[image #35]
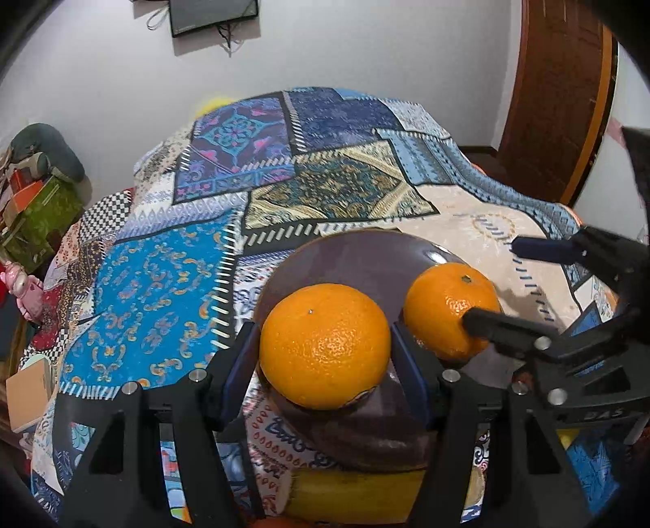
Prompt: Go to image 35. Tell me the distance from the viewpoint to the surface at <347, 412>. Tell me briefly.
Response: Roughly 0.131 meters from the viewpoint.

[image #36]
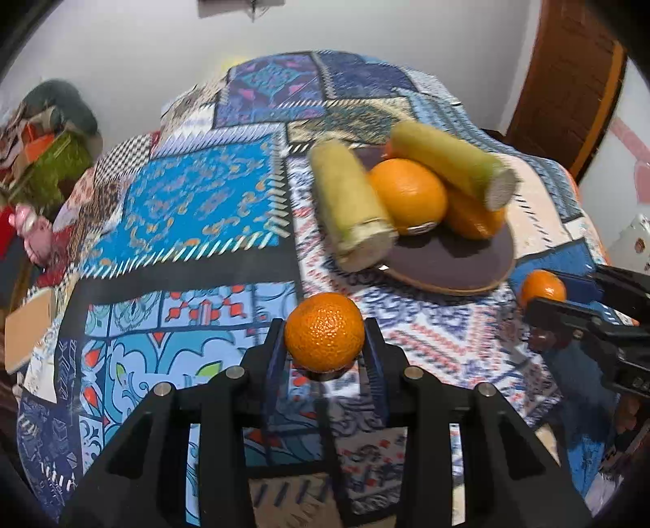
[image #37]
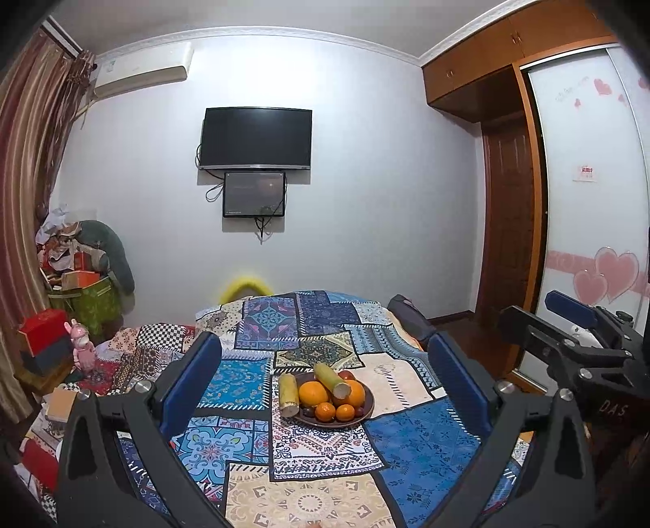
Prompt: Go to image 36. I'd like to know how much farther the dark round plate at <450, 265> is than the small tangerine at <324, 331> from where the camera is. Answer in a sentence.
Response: The gap is 0.075 meters.

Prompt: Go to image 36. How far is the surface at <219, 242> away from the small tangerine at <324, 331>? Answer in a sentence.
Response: I'd say 0.121 meters.

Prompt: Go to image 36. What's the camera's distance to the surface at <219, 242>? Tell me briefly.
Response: Estimated at 0.178 meters.

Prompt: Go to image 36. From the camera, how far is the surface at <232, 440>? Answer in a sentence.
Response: It's roughly 0.048 meters from the lens.

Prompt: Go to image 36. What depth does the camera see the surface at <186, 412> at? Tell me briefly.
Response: About 0.059 meters from the camera.

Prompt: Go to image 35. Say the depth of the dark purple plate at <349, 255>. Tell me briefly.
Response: Maybe 0.212 meters.

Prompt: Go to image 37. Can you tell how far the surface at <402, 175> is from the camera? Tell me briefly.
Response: Around 1.821 meters.

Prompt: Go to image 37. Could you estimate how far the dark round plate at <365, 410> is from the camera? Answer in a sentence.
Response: It's 0.427 meters away.

